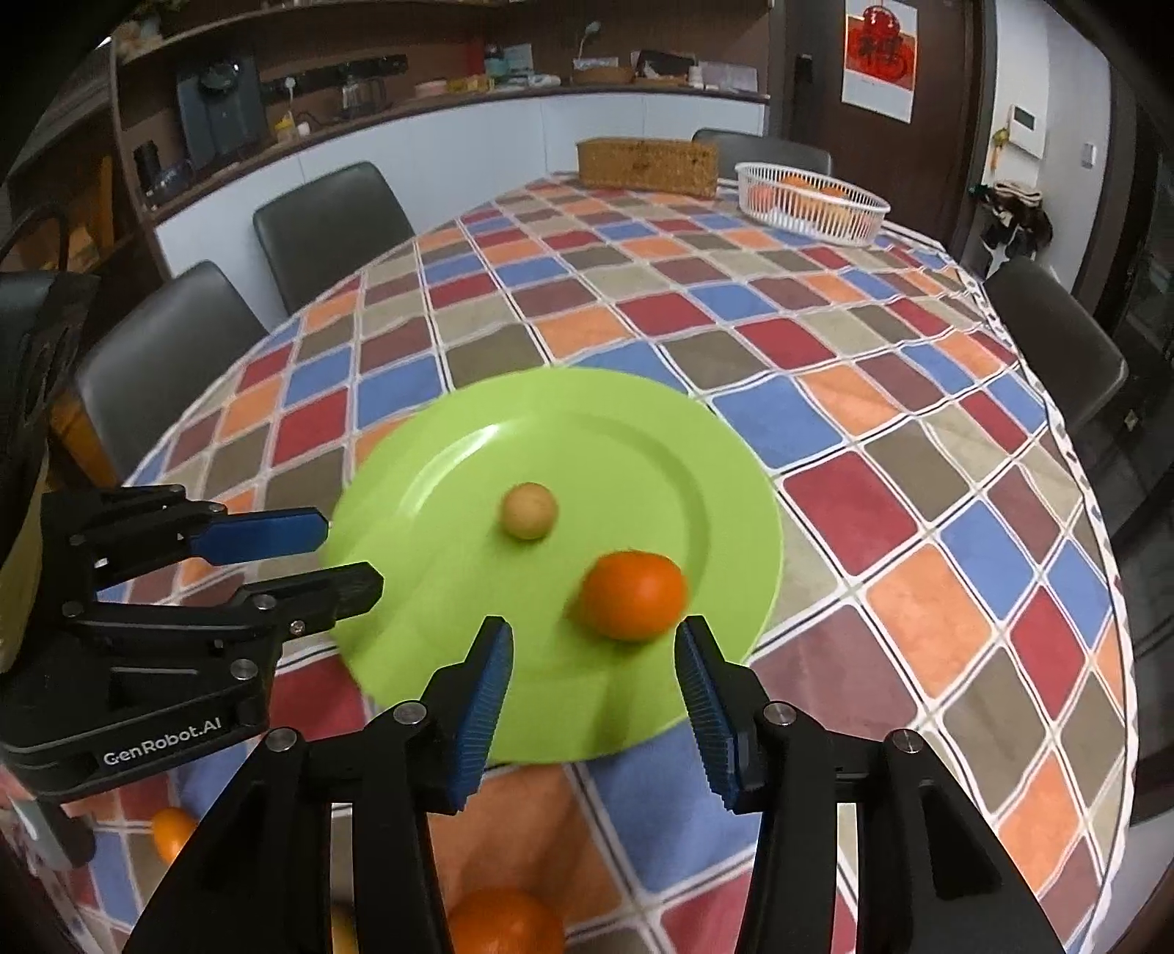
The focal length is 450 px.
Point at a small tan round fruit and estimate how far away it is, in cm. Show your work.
Pixel: (529, 511)
Endpoints: (517, 540), (540, 484)
Size in pixels = √((540 - 517)² + (540 - 484)²) = 61 px
True size ≈ 2.8 cm
Distance = focal length × true size / size in pixels = 450 × 2.8 / 61 = 20.7 cm
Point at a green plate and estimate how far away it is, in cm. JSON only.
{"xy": [441, 624], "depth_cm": 18.8}
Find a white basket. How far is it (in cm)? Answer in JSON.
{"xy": [811, 200], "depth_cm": 49.7}
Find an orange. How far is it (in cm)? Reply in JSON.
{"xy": [633, 595], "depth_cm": 16.0}
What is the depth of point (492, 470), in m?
0.243
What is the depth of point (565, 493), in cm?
23.3
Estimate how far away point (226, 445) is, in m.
0.292
